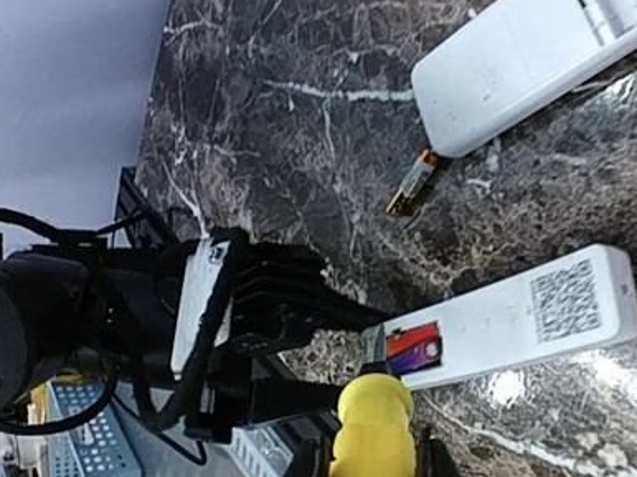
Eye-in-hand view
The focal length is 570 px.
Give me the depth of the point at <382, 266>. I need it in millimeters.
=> That's 321 mm.
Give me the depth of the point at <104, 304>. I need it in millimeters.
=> That's 255 mm.
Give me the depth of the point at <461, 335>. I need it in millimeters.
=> That's 234 mm.
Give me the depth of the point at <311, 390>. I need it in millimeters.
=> That's 254 mm.
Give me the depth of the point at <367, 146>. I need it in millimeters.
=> That's 330 mm.
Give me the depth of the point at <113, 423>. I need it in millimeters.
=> That's 724 mm.
